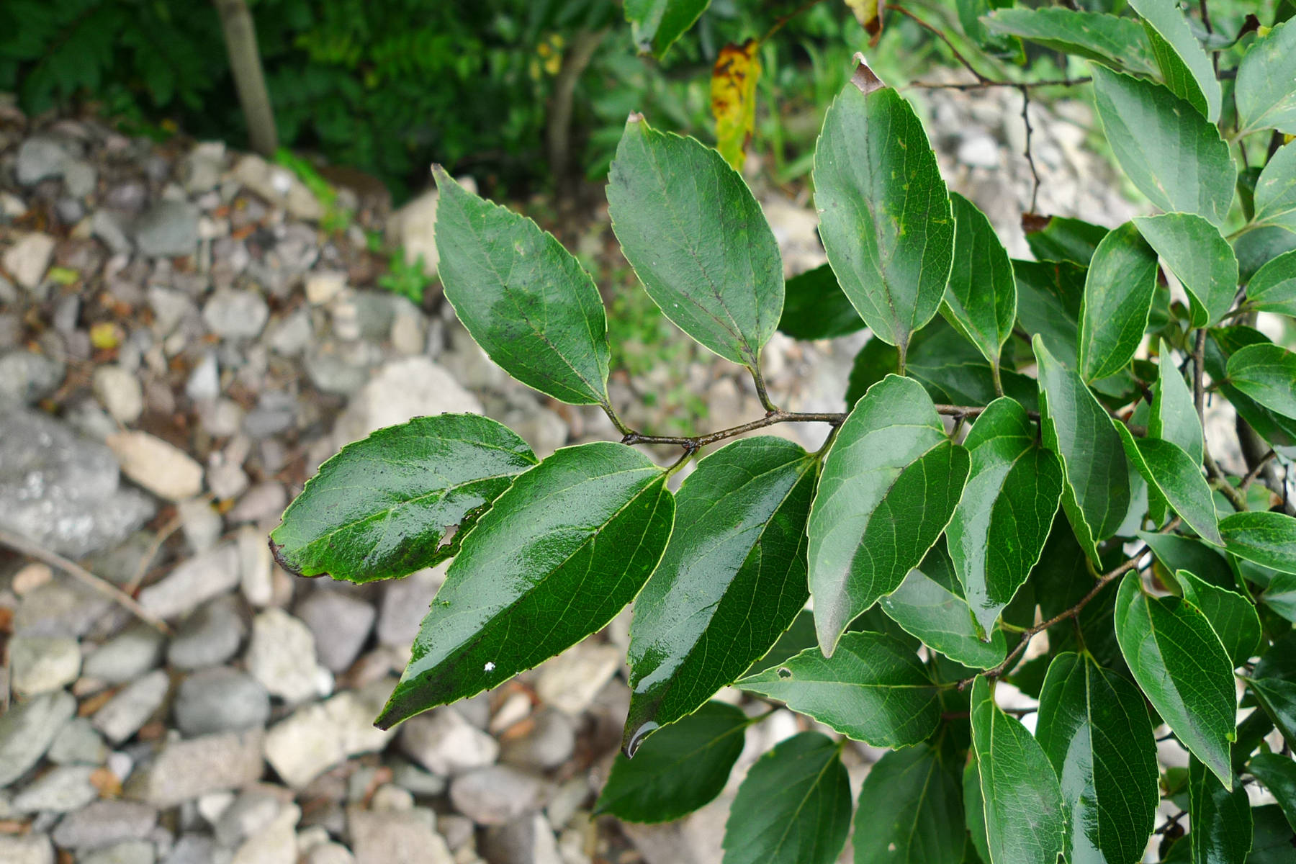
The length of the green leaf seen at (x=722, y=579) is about 78 mm.
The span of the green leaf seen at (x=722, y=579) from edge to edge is 34 mm.
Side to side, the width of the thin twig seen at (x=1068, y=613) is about 2 mm.
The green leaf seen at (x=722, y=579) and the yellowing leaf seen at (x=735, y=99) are 301 mm apart.
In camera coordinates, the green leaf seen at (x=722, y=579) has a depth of 248 mm.
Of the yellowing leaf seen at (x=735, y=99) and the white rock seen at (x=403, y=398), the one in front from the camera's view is the yellowing leaf.
